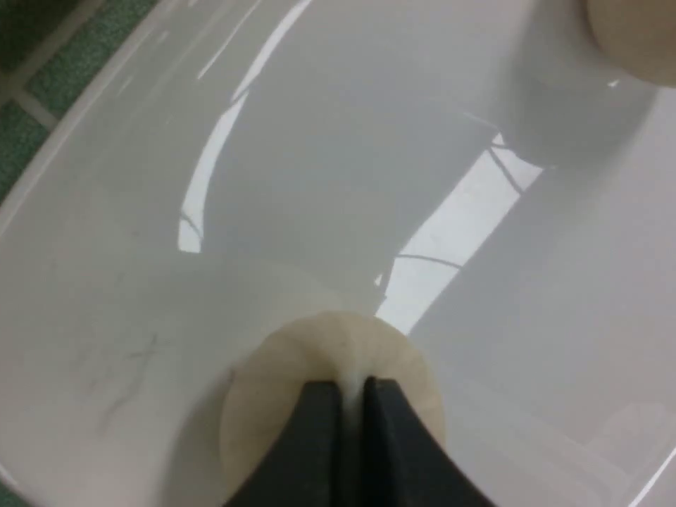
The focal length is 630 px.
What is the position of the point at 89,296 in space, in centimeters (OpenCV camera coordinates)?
(-4.6, 0.8, 11.6)

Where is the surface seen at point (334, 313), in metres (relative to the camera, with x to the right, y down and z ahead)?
(-0.001, 0.013, 0.132)

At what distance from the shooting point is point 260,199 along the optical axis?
0.134 m

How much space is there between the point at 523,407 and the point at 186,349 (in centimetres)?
10.6

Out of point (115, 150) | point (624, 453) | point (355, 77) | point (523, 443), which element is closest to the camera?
point (115, 150)

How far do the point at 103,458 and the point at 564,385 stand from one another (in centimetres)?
13.5

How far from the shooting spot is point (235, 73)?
4.81 inches

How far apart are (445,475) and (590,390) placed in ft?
0.441

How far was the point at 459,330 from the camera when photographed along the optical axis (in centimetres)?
17.2

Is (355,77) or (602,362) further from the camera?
(602,362)

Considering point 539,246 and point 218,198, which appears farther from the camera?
point 539,246

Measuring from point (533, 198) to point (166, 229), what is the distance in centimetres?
10.0

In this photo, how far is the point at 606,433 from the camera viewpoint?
0.681 ft

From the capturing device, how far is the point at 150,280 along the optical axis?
12.4 cm

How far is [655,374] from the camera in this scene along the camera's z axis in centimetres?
21.3

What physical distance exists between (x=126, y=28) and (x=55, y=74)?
1.6 centimetres

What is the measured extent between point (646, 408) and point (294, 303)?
0.137 m

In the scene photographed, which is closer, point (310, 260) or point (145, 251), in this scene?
point (145, 251)

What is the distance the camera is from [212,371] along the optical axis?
13.8 cm

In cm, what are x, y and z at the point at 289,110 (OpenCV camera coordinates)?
(-1.0, -3.0, 13.2)

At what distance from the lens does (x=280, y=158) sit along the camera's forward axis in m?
0.134

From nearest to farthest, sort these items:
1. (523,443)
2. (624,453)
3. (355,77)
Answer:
1. (355,77)
2. (523,443)
3. (624,453)

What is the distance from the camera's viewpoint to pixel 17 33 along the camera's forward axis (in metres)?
0.114
